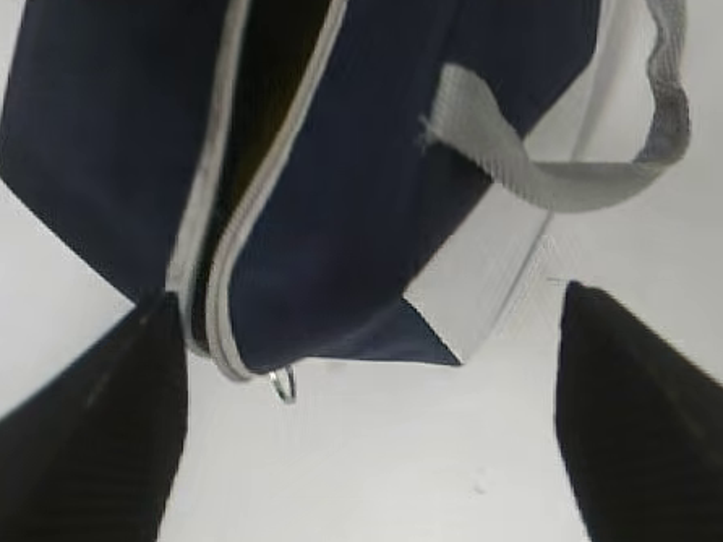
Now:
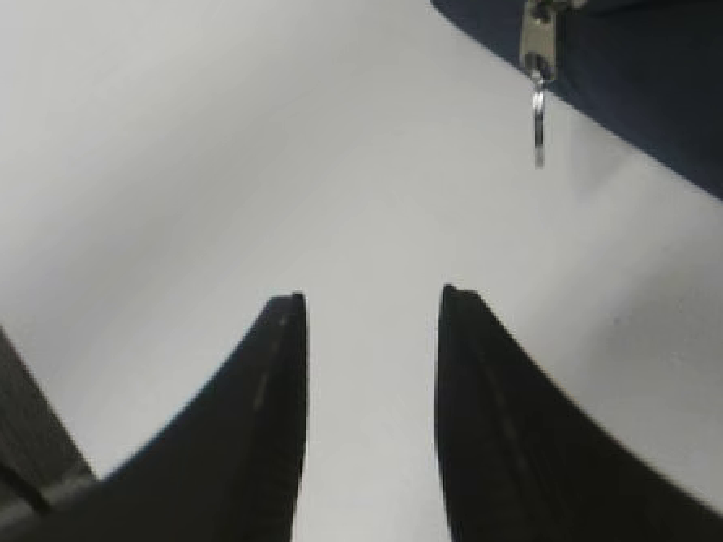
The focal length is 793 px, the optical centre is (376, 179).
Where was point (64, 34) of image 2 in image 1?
out of view
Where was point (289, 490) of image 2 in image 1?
on the gripper
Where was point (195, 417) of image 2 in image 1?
on the gripper
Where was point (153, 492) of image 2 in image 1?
on the gripper
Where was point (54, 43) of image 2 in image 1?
out of view
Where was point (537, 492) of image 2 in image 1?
on the gripper
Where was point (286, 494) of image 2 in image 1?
on the gripper
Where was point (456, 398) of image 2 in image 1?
on the gripper
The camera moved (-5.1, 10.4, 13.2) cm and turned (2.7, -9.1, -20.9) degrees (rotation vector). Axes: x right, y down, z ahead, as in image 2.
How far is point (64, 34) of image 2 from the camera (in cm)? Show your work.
In image 1: out of view, so can't triangulate
Depth: about 32.3 cm
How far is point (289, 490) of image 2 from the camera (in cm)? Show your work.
In image 1: it moves with the camera, so can't triangulate
Depth: about 10.1 cm
